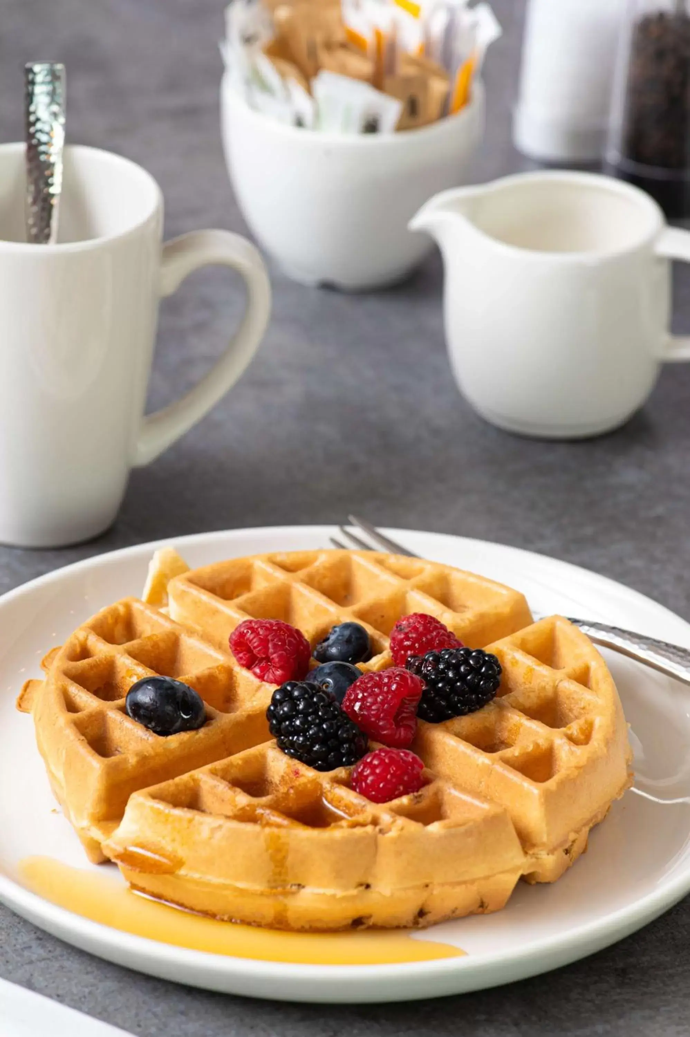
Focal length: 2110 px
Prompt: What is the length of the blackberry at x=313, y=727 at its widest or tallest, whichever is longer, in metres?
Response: 0.029 metres end to end.

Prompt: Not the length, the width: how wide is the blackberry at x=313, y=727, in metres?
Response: roughly 0.019 metres

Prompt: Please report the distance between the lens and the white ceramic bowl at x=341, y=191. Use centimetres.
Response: 87.2 centimetres.

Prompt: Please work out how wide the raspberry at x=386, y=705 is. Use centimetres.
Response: 2.1 centimetres or so.

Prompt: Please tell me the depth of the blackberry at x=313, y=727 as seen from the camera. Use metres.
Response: 0.584 metres, roughly.

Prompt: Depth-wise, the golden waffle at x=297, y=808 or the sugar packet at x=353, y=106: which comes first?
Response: It's the golden waffle.

